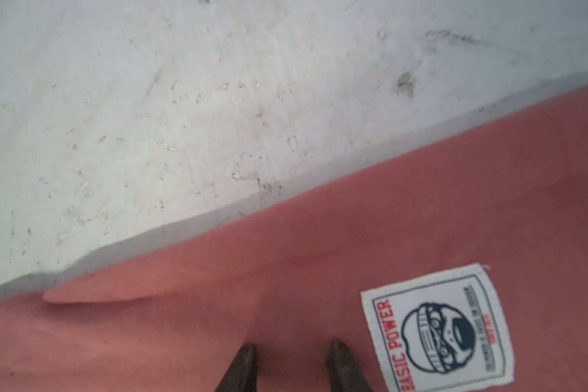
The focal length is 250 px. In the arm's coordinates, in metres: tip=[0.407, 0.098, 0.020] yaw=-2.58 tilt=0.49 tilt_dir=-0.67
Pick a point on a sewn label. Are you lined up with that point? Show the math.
Sewn label: pixel (437, 332)
Going straight down, the gripper lands at: (288, 359)
Gap right in the image ≈ 0.051 m
Gap up in the image ≈ 0.014 m
Image right, in the arm's axes = (cos(yaw), sin(yaw)) = (cos(-2.58), sin(-2.58)) = (-0.846, -0.533)
Image up, in the arm's axes = (-sin(yaw), cos(yaw)) = (0.533, -0.846)
Move = gap right × image right + gap up × image up = 0.051 × (-0.846, -0.533) + 0.014 × (0.533, -0.846) = (-0.036, -0.039) m
Goal = tip + move = (0.407, 0.098) + (-0.036, -0.039) = (0.371, 0.059) m
Distance to move = √((-0.036)² + (-0.039)²) = 0.053 m
Lined up (within 0.02 m)? 0.053 ≥ 0.02, so no
